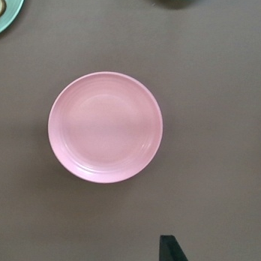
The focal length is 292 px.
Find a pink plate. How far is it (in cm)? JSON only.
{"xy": [106, 127], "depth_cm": 52.5}
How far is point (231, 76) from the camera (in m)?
0.51
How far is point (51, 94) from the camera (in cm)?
51.5
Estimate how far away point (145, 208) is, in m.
0.56
